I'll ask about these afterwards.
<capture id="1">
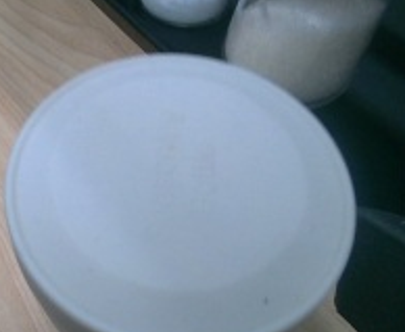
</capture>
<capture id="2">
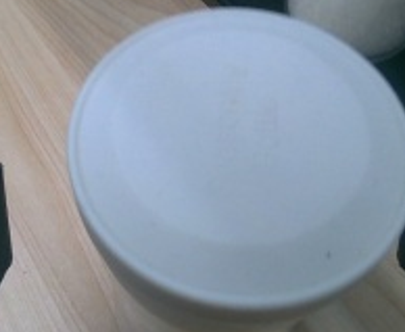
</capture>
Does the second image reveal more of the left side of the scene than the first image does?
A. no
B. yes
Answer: B
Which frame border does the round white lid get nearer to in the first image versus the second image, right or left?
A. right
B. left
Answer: B
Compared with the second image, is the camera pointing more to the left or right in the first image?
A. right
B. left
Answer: A
